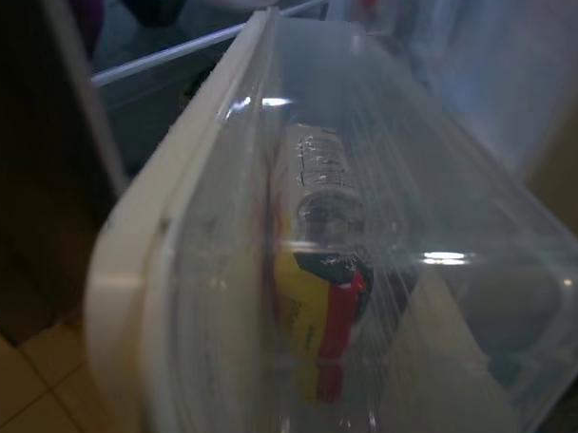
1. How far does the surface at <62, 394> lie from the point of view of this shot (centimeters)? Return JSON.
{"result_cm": 82.1}
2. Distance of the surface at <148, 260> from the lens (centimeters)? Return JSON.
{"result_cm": 6.7}
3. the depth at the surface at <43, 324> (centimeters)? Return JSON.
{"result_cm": 86.7}
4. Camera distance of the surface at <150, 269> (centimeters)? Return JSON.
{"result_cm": 6.6}
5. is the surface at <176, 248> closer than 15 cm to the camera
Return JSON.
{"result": true}
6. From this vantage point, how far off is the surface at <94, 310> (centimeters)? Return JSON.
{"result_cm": 6.3}
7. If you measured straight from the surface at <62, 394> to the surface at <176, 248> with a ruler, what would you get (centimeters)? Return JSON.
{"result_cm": 95.8}
